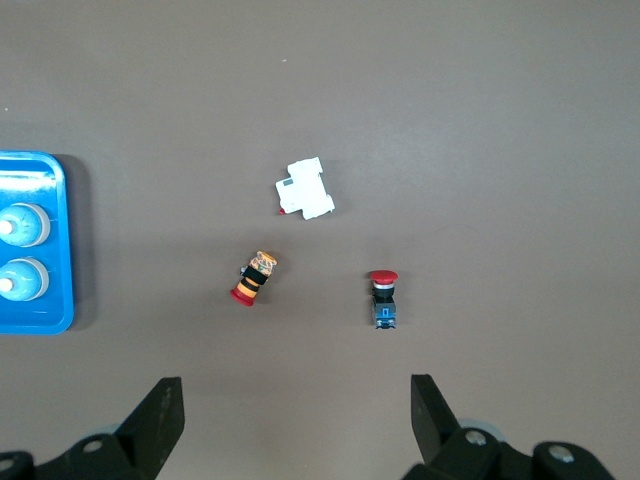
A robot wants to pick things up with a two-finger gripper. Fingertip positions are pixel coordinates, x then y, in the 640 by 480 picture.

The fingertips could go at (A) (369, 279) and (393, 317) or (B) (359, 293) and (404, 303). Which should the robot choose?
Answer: B

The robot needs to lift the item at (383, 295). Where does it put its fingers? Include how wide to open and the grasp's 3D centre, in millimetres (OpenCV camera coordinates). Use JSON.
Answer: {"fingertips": [[364, 296], [399, 296]], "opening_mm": 50, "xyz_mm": [87, 80, 564]}

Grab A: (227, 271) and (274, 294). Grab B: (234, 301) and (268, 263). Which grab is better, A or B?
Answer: A

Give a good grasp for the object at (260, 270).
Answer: [[237, 264], [271, 285]]

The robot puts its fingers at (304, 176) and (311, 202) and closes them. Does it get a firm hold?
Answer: No

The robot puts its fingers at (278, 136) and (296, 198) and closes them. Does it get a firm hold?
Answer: No

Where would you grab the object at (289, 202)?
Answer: [[297, 158], [305, 222]]

